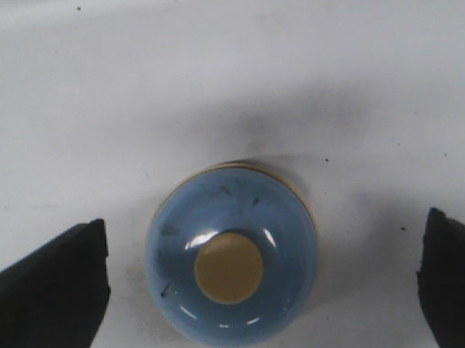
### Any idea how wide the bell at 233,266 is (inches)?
2.2

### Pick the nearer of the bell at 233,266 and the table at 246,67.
bell

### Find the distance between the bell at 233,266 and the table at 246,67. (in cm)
8.2

